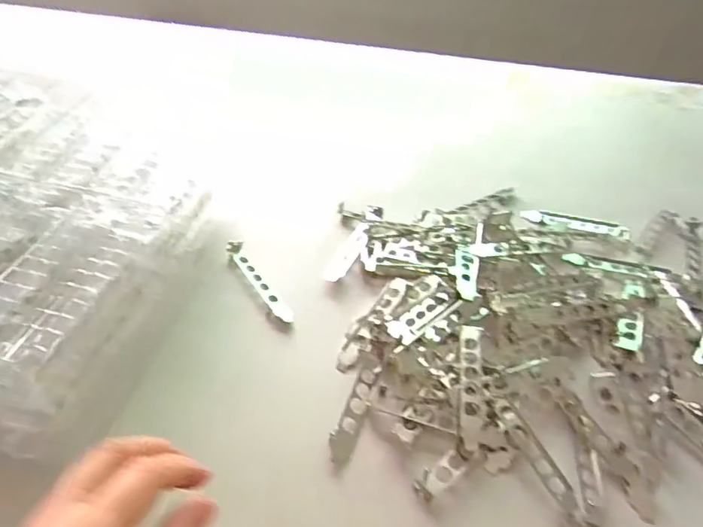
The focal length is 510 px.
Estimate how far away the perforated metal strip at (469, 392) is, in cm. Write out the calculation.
Opposite edges: (471, 326), (471, 459)
Real size: about 11.6 cm
Size in pixels = 459 - 326 = 133 px
Distance = focal length * real size / size in pixels = 510 * 11.6 / 133 = 44.5 cm
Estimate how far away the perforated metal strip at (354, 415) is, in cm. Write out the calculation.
Opposite edges: (374, 365), (334, 464)
Real size: about 9.4 cm
Size in pixels = sqrt((374 - 334)^2 + (464 - 365)^2) = 107 px
Distance = focal length * real size / size in pixels = 510 * 9.4 / 107 = 44.8 cm
